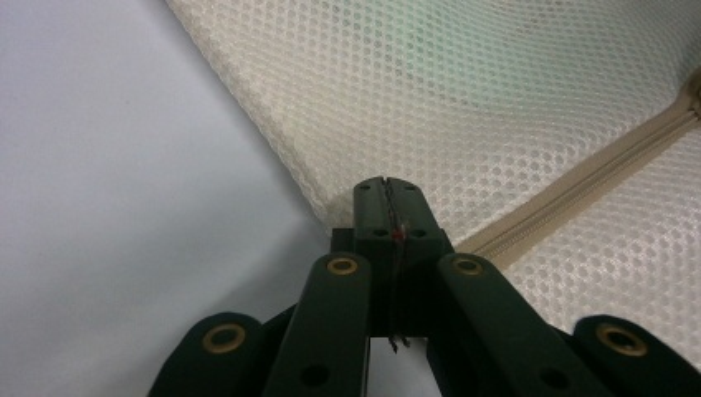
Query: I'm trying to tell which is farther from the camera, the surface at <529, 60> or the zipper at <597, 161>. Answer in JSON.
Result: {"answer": "surface at <529, 60>"}
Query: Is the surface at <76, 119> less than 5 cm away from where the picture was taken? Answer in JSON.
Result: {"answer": false}
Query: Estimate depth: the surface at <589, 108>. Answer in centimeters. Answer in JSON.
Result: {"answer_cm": 14}
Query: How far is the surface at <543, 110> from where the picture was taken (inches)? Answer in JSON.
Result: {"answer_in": 6}
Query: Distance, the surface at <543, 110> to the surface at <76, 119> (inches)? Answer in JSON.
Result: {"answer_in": 7}
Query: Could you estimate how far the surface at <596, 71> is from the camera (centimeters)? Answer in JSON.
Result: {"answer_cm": 15}
